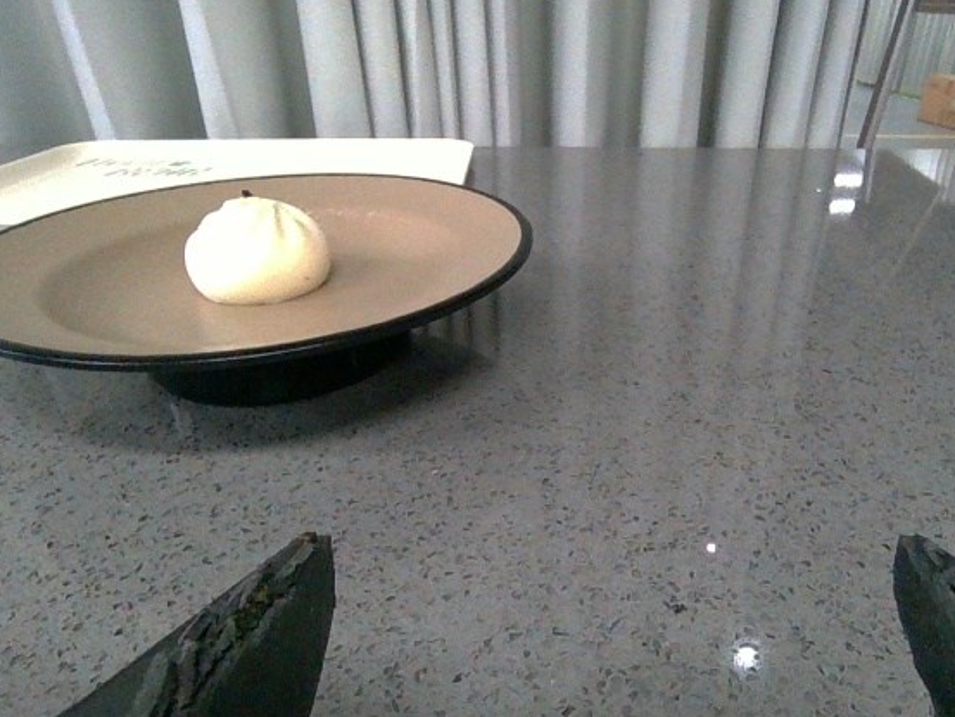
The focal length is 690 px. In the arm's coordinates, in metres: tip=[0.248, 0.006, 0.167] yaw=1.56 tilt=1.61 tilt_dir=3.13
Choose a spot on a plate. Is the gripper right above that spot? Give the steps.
Plate: at (92, 292)
Where the gripper would land: below the picture
Offset right in the picture ≈ -0.199 m
Offset up in the picture ≈ 0.196 m
Picture right, in the arm's axes = (cos(yaw), sin(yaw)) = (cos(1.56), sin(1.56)) = (0.011, 1.000)
Picture up, in the arm's axes = (-sin(yaw), cos(yaw)) = (-1.000, 0.011)
Move = offset right × picture right + offset up × picture up = -0.199 × (0.011, 1.000) + 0.196 × (-1.000, 0.011) = (-0.198, -0.197) m
Target = tip + move = (0.248, 0.006) + (-0.198, -0.197) = (0.050, -0.191) m
Distance to move = √((-0.198)² + (-0.197)²) = 0.279 m
Lined up (within 0.02 m)? 0.279 ≥ 0.02, so no
